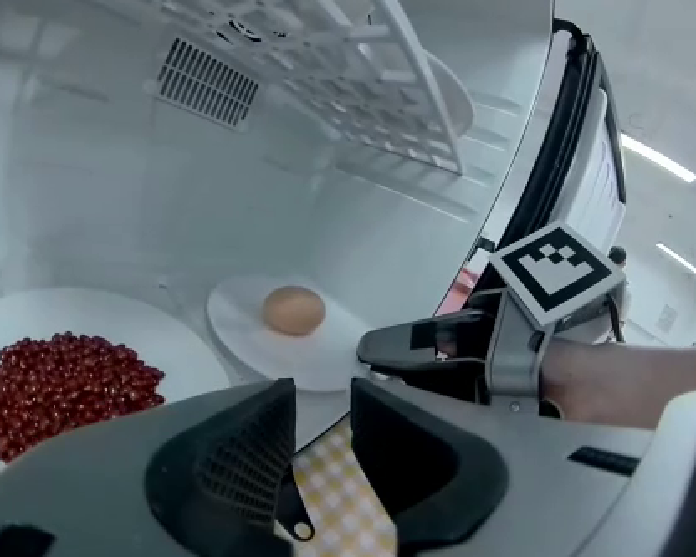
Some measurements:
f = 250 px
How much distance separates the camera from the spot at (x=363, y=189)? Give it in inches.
11.2 inches
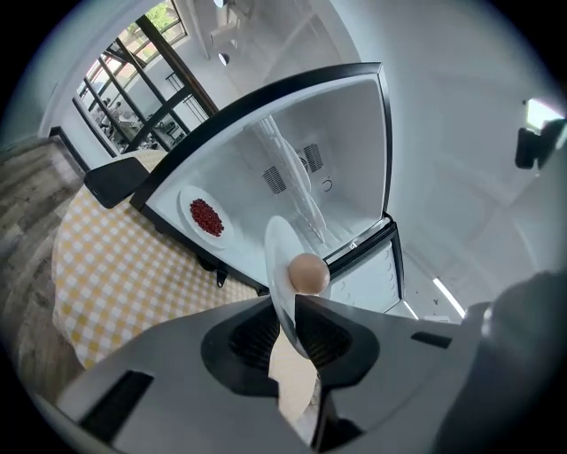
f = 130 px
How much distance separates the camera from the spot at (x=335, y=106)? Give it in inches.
9.2 inches
